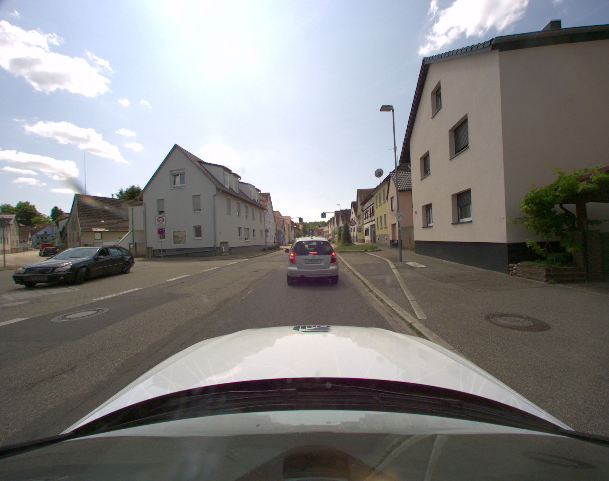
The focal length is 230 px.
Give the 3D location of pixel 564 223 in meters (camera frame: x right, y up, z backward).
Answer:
(6.71, 0.40, -5.99)

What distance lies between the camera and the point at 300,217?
47.2 meters

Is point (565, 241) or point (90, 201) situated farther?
point (90, 201)

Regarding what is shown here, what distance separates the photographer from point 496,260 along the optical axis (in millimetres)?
7432

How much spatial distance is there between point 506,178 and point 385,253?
10.8 metres

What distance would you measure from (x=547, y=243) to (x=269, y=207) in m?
39.2

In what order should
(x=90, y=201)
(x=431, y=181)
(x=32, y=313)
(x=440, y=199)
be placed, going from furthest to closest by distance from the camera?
(x=90, y=201), (x=431, y=181), (x=440, y=199), (x=32, y=313)

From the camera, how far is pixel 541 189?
5889mm

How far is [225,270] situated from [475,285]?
10.4m

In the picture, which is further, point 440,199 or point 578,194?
point 440,199

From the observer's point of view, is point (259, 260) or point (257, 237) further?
point (257, 237)

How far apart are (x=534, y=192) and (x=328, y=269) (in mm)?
5741

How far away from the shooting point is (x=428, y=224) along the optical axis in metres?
13.3

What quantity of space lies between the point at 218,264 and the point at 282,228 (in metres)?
39.9

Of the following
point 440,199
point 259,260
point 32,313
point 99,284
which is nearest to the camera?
point 32,313

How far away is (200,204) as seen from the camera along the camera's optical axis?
22554 mm

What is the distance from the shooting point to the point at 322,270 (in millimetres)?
7363

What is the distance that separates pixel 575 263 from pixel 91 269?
15924 mm

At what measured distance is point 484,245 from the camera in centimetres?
794

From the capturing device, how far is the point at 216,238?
72.3 ft

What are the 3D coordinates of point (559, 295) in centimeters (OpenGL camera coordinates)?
(514, -113, -467)

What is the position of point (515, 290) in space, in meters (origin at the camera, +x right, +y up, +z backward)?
(4.74, -1.16, -5.22)

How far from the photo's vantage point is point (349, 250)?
873 inches
